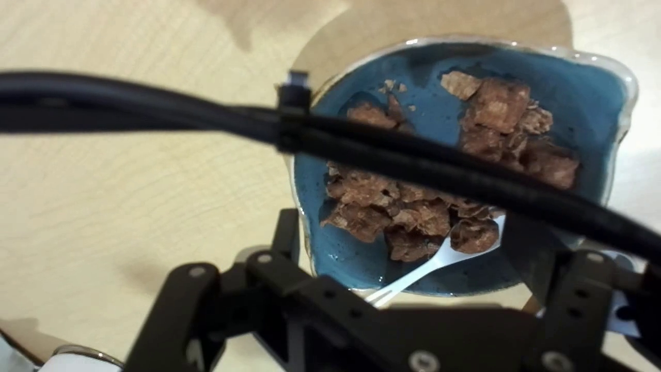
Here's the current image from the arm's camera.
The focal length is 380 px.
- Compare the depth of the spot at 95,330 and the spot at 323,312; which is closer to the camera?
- The spot at 323,312
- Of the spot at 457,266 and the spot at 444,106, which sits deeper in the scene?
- The spot at 457,266
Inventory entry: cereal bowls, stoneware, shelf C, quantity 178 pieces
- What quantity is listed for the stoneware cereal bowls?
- 178 pieces
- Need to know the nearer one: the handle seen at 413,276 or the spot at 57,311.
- The handle seen at 413,276
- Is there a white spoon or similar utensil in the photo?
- Yes, a white utensil is in view.
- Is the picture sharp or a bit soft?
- A bit soft and grainy
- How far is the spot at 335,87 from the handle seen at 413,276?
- 15.5 centimeters
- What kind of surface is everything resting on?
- A light, wood-grained tabletop
